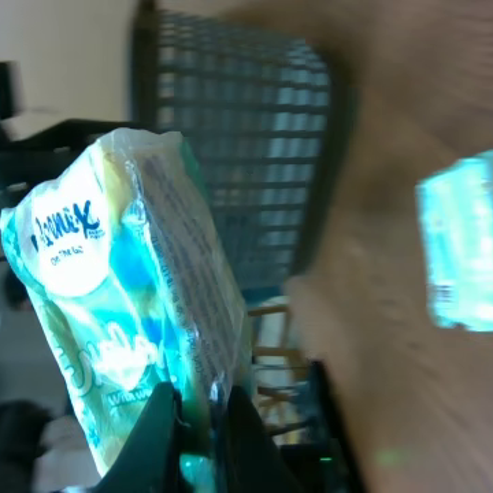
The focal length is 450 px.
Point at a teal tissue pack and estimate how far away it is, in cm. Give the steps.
Position in the image: (466, 196)
Endpoints: (464, 159), (474, 330)
Apparent size = sqrt((474 - 464)**2 + (330 - 159)**2) = 171 px
Actual size ~ 12.0 cm
Depth = focal length * actual size / apparent size = 450 * 12.0 / 171 = 31.6 cm
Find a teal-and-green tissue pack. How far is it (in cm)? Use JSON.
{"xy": [112, 245], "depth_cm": 9.3}
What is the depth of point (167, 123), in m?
0.51
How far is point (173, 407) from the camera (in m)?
0.08
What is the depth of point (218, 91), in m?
0.51
